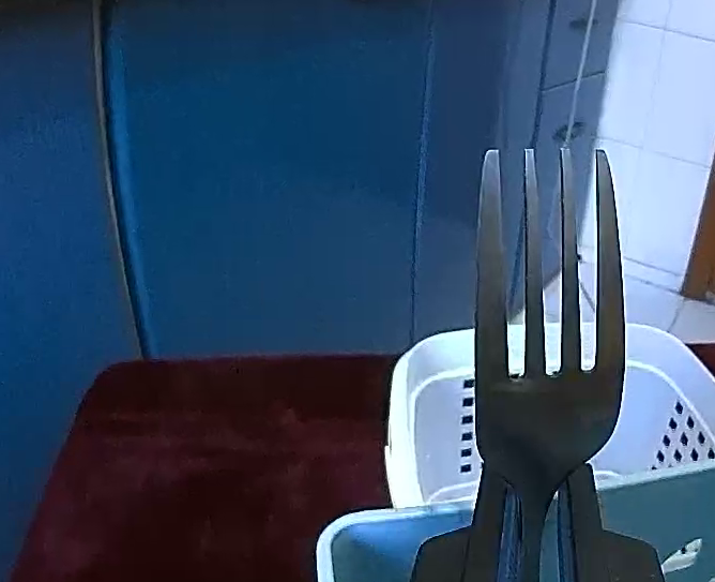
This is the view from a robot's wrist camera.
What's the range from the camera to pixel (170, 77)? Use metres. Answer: 0.535 metres
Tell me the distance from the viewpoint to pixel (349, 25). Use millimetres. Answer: 687 millimetres
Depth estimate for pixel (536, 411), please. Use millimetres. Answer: 100 millimetres
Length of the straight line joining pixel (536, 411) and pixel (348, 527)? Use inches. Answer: 1.9 inches
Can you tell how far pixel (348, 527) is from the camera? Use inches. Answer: 4.9 inches
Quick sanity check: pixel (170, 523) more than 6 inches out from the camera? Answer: Yes
